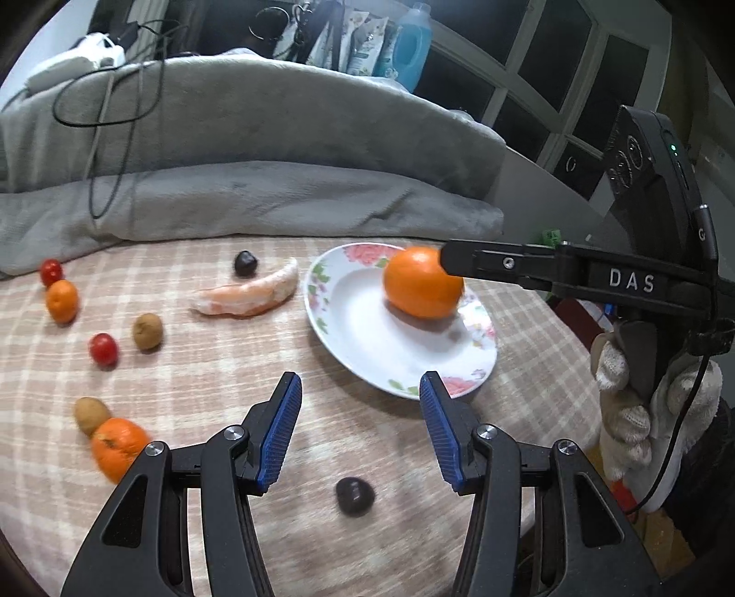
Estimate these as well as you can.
Along the camera's viewing axis, the point at 423,341 is 250 mm out.
From the lens, the point at 455,540 is about 130 mm away.
Measured from the camera, the point at 408,145 is 347 mm away.
The point at 423,341 and the point at 523,267 are 154 mm apart.
Of the pair the point at 308,344 and the point at 330,101, the one farther out is the point at 330,101.
